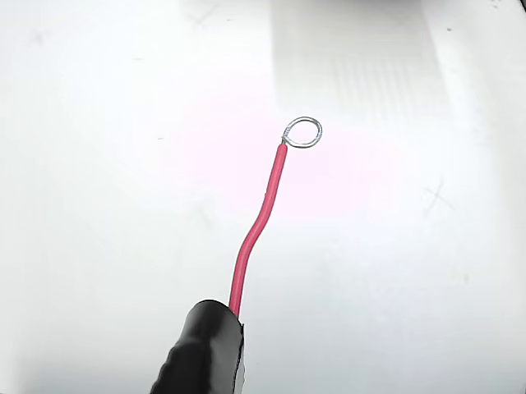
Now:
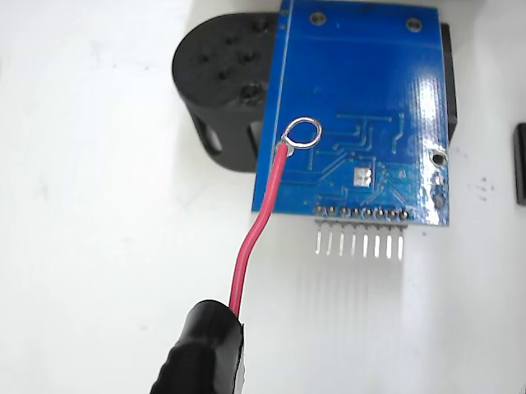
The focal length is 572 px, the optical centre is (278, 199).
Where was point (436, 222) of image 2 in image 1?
out of view
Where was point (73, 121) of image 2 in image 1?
out of view
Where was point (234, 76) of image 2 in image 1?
out of view
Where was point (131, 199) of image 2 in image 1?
[139, 26]
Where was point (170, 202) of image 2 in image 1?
[183, 22]
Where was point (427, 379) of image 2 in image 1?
[492, 155]
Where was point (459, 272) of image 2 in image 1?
[492, 60]
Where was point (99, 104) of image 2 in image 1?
out of view
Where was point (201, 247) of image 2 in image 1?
[222, 53]
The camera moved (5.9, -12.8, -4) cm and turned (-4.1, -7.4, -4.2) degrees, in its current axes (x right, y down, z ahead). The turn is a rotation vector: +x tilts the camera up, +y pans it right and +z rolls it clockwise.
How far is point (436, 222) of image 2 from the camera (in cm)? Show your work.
Same point in image 1: out of view, so can't triangulate
Depth by eye ~ 23.6 cm
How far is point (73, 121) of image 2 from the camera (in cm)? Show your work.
Same point in image 1: out of view, so can't triangulate
Depth by eye ~ 37.8 cm
